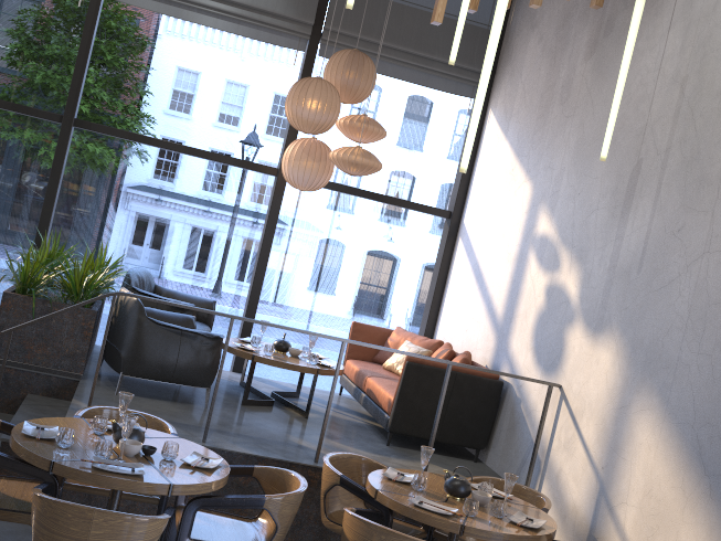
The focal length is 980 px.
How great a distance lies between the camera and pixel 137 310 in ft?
23.9

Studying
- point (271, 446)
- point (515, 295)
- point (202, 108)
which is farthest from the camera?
point (202, 108)

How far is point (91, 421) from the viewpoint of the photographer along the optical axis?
5374 mm

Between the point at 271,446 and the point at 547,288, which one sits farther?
the point at 547,288

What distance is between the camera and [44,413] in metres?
6.94

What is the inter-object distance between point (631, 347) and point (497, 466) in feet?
6.58

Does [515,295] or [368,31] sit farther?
[368,31]

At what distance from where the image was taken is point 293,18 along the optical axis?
30.8ft

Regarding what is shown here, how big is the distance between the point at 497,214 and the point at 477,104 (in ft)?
13.6

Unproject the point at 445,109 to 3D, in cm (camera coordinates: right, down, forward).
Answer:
(239, -452, 2748)

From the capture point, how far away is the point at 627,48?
5.81m

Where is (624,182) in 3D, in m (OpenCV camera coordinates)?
(1.80, -0.60, 6.65)

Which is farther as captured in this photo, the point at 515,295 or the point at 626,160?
the point at 515,295

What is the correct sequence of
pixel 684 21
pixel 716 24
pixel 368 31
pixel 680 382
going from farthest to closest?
pixel 368 31 > pixel 684 21 > pixel 716 24 > pixel 680 382

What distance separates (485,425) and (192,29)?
2031cm

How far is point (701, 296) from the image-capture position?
5457mm

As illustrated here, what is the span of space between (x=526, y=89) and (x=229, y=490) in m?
4.64

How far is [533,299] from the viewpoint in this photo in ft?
25.3

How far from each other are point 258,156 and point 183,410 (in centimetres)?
1974

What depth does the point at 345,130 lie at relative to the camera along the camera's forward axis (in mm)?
8645

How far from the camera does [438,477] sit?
6.01 meters

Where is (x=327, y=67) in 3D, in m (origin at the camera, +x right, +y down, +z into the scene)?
(-0.29, -1.76, 8.50)

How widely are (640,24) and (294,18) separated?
3.66 meters
